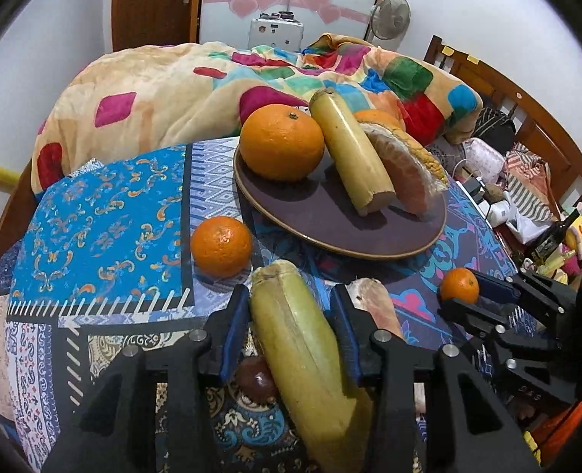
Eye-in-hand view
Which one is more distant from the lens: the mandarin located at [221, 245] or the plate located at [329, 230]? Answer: The plate
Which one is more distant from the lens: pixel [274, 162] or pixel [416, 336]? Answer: Pixel [274, 162]
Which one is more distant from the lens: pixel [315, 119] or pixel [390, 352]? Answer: Pixel [315, 119]
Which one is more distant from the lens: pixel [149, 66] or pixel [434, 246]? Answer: Pixel [149, 66]
